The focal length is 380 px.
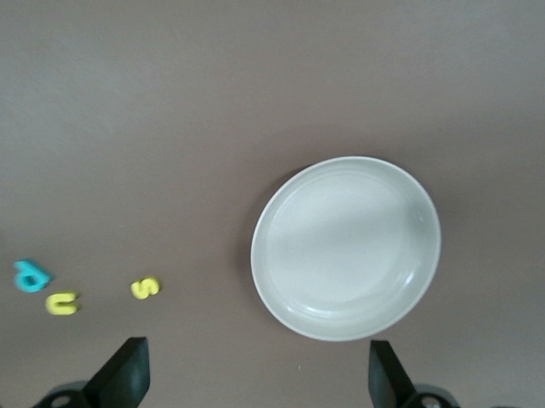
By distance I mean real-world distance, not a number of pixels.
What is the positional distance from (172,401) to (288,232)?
24.3 centimetres

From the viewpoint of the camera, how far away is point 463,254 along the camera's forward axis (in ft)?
1.370

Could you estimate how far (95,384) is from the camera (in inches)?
4.58

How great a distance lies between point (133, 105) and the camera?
13.88 inches

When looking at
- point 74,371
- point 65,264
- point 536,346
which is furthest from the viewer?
point 536,346

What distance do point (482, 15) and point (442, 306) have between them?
0.313 meters

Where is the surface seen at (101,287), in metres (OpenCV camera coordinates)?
(-0.177, 0.087, 0.390)

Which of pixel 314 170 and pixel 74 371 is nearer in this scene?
pixel 314 170

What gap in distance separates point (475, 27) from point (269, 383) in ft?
1.451

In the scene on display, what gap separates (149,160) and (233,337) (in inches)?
8.34

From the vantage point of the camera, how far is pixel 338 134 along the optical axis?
37.5 centimetres

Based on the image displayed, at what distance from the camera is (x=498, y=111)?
15.08 inches

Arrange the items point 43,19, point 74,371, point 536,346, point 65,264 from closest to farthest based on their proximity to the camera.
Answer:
point 43,19, point 65,264, point 74,371, point 536,346

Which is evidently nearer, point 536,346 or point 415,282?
point 415,282

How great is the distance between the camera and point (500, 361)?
0.456 m

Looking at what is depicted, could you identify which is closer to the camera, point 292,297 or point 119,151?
point 119,151

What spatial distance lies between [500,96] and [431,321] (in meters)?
0.263

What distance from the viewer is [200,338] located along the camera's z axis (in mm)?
414

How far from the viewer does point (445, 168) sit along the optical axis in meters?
0.392

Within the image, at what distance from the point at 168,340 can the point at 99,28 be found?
31.6 cm

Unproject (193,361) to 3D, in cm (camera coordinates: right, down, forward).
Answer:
(-8.9, 17.7, 41.9)

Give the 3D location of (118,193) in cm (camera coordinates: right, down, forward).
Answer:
(-14.9, -1.0, 36.9)

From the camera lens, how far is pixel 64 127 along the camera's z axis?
352 millimetres
